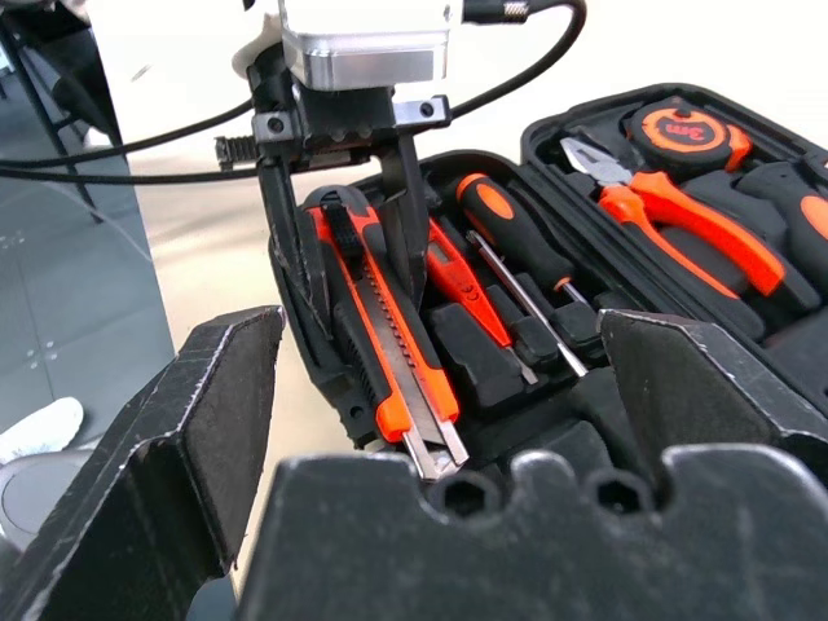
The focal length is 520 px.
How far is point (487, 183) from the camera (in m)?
0.276
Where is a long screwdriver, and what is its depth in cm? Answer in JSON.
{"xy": [511, 233], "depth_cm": 25.5}
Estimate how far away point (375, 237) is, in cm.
24.1
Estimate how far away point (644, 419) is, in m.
0.088
